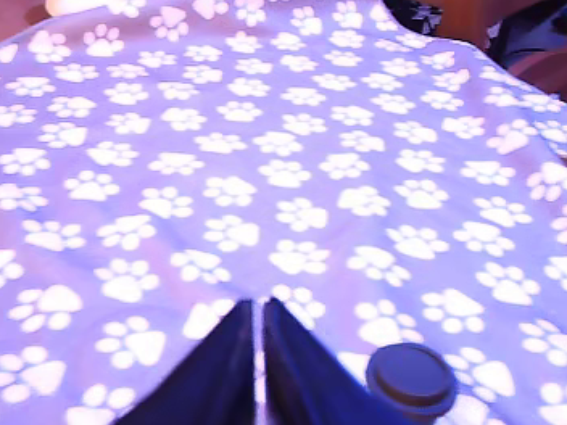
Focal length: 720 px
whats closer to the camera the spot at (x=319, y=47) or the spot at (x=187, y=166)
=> the spot at (x=187, y=166)
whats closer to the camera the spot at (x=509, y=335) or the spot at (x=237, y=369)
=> the spot at (x=237, y=369)
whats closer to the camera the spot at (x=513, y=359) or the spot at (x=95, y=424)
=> the spot at (x=95, y=424)
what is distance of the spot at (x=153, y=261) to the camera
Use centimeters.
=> 38.9 centimeters
